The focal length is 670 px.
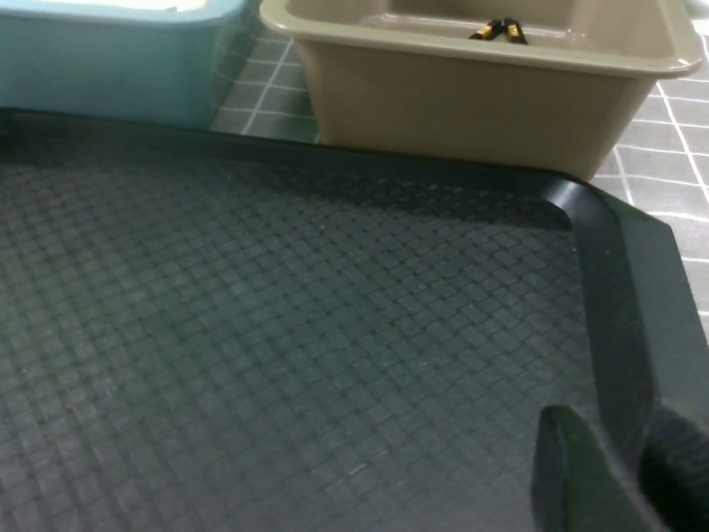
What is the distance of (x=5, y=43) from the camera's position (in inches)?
14.65

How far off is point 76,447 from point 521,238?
0.760 feet

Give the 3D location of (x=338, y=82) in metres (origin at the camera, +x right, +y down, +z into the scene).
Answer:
(-0.008, -0.099, 0.363)

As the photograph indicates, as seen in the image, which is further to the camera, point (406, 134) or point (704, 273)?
point (406, 134)

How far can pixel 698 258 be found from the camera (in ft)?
1.137

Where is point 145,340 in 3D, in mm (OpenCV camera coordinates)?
(-91, 32, 294)

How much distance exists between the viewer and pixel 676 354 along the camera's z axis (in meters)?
0.253

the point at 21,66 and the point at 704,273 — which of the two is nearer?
the point at 704,273

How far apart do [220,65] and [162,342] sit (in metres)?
0.194

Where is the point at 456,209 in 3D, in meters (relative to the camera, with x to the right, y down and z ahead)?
(0.057, -0.031, 0.371)

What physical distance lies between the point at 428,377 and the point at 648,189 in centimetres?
20.5

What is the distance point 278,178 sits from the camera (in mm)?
391

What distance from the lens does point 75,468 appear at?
0.245 meters

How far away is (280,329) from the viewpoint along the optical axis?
11.82 inches

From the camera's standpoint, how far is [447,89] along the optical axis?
1.151ft

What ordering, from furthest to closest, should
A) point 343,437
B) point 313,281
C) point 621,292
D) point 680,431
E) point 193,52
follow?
1. point 193,52
2. point 313,281
3. point 621,292
4. point 343,437
5. point 680,431

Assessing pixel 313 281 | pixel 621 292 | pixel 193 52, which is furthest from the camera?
pixel 193 52

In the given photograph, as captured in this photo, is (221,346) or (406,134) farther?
(406,134)

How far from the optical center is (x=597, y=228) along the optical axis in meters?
0.338

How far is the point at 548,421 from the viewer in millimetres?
102

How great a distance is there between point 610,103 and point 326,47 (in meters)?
0.148

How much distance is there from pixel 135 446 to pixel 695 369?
0.693 ft

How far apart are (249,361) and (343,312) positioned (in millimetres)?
50
